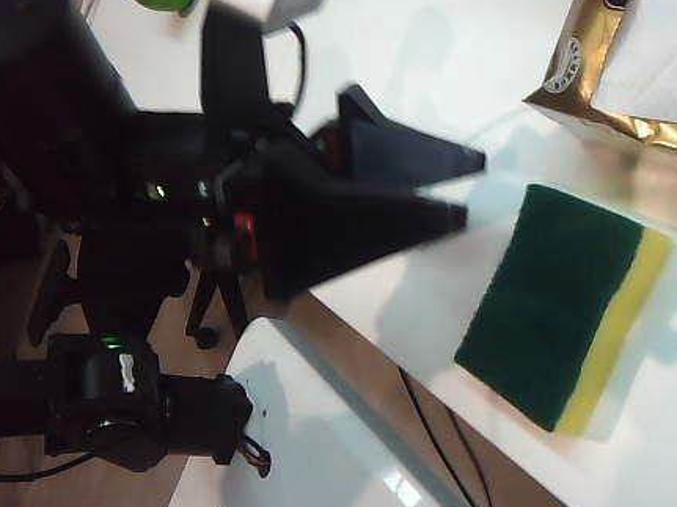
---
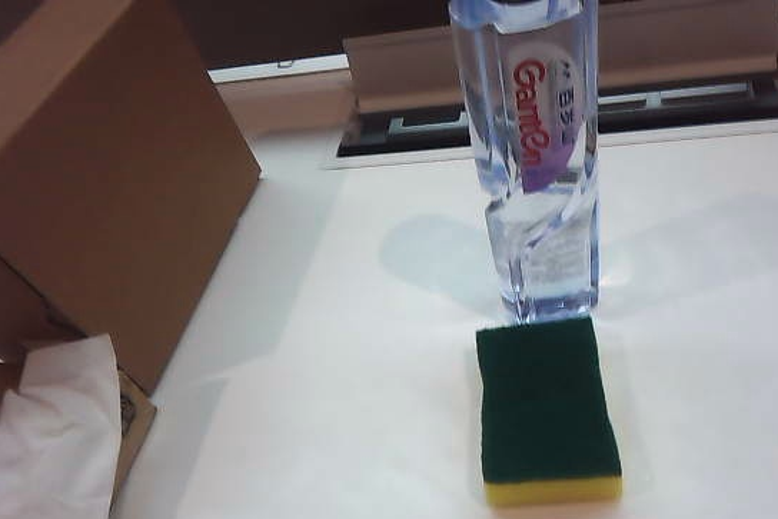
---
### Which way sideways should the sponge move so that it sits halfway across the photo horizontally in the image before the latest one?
Left.

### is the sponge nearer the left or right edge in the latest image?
Right.

